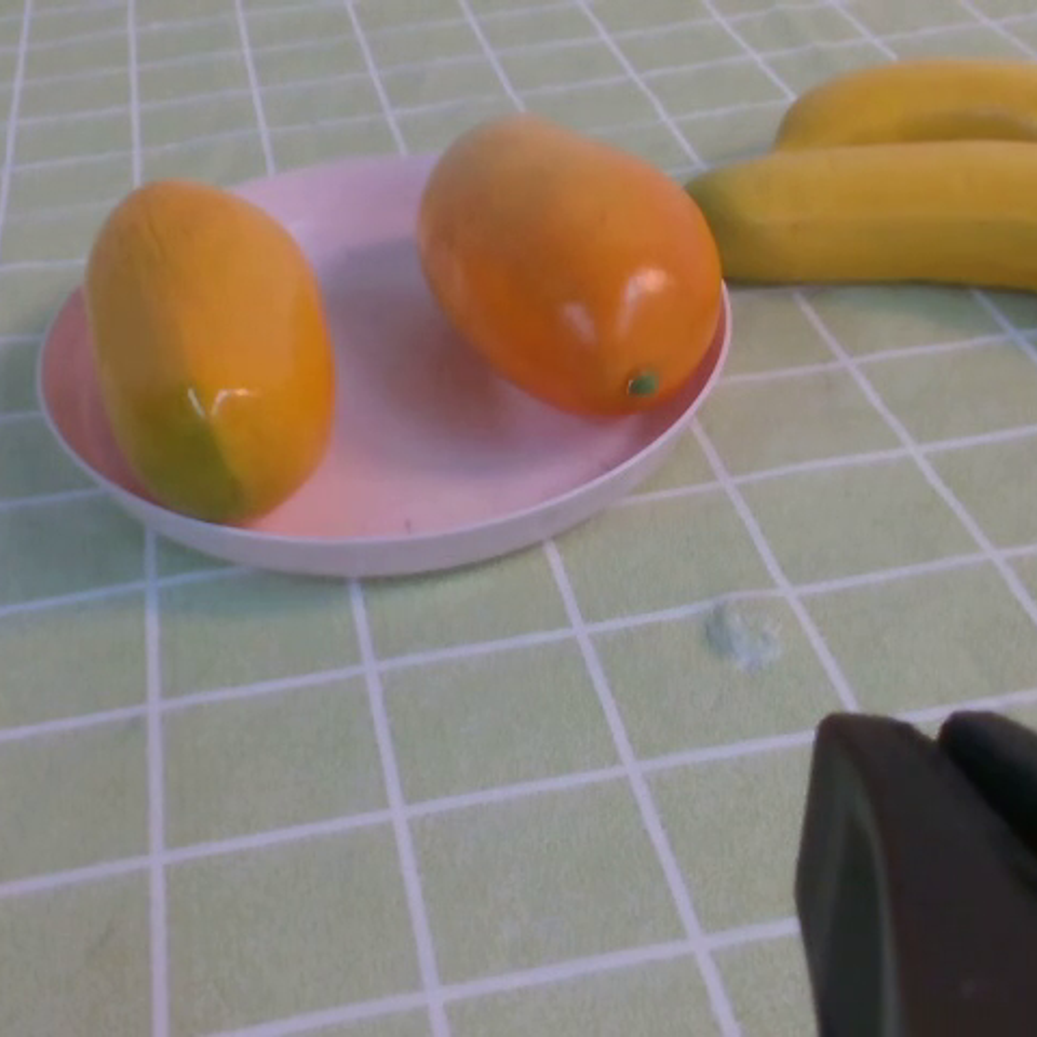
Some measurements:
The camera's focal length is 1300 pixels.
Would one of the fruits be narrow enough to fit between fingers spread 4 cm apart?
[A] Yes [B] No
[B] No
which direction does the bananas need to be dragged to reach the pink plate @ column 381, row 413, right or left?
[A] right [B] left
[B] left
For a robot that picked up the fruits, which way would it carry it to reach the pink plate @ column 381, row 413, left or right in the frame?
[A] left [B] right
[B] right
